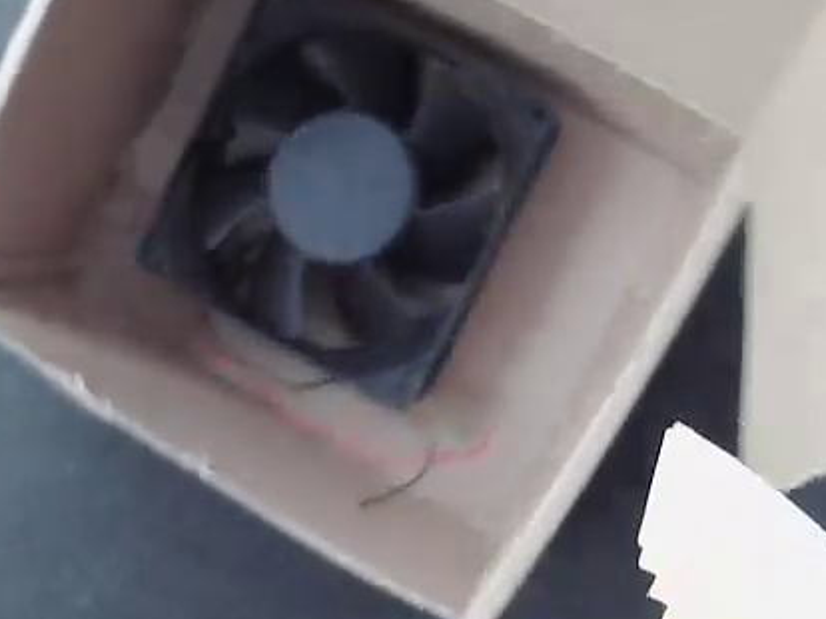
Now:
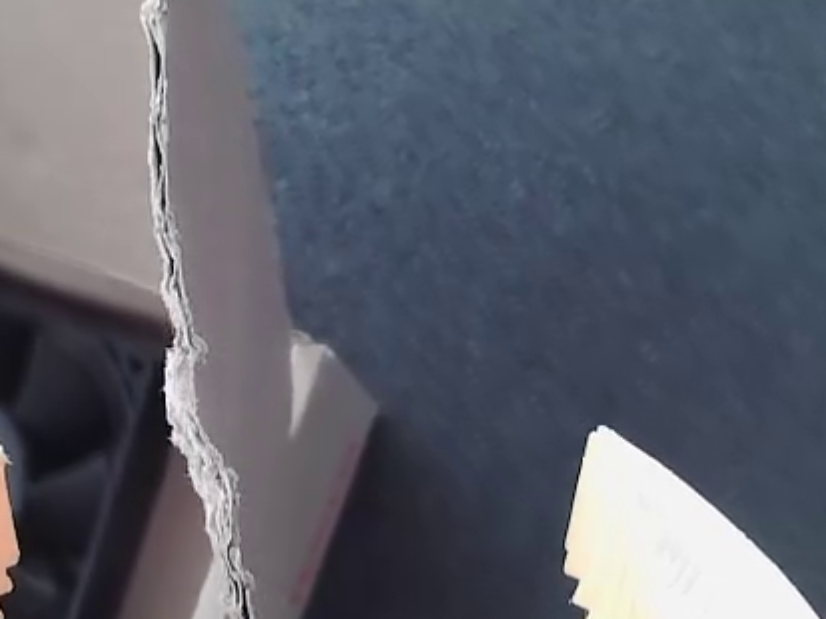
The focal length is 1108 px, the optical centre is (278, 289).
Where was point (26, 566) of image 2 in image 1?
[402, 289]
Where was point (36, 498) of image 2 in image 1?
[420, 221]
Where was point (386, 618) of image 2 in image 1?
[694, 373]
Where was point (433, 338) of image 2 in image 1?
hidden
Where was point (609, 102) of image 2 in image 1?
out of view
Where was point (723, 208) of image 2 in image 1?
out of view
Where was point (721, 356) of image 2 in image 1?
out of view
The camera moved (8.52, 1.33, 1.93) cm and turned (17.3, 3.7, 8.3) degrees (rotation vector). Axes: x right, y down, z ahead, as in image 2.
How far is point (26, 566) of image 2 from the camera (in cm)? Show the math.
In image 1: (402, 289)
Lens distortion: too large to triangulate
Depth by eye ≈ 27.0 cm
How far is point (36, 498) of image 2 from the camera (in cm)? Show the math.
In image 1: (420, 221)
Lens distortion: too large to triangulate
Depth by eye ≈ 27.2 cm
